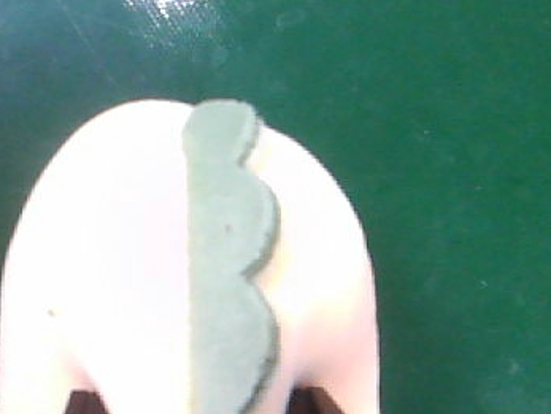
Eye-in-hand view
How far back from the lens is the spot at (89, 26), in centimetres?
19.0 cm

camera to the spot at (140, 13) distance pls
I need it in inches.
7.8 in

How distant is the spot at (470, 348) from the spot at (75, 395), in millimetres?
124 mm

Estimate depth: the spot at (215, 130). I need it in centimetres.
10.8 cm

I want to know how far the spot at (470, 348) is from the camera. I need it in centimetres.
19.9 cm

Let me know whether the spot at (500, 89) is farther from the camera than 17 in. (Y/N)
N

